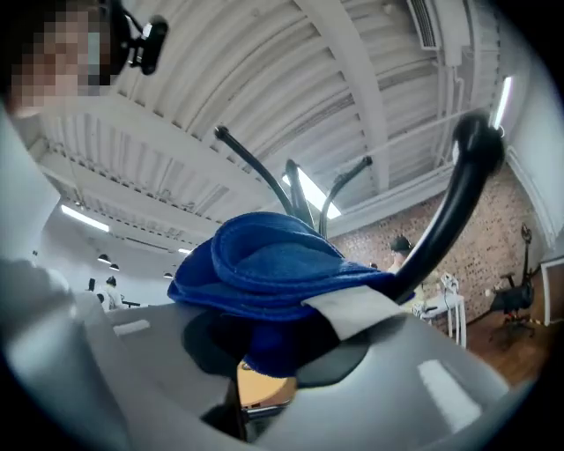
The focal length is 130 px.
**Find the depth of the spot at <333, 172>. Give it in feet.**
6.0

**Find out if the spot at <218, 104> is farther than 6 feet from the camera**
No.

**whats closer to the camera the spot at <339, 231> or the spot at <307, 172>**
spot at <307, 172>

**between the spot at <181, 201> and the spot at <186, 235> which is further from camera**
spot at <186, 235>

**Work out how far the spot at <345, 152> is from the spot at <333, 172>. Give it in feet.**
1.1

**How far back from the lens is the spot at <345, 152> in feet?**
5.0

